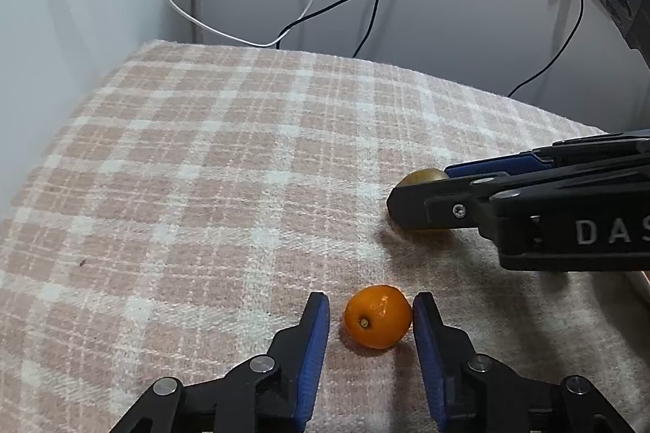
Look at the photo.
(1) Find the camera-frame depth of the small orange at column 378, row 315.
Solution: The small orange at column 378, row 315 appears at a camera distance of 0.108 m.
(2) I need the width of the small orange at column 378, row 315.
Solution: Width-wise, the small orange at column 378, row 315 comes in at 0.026 m.
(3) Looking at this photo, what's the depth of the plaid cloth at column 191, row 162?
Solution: The plaid cloth at column 191, row 162 has a depth from the camera of 0.154 m.
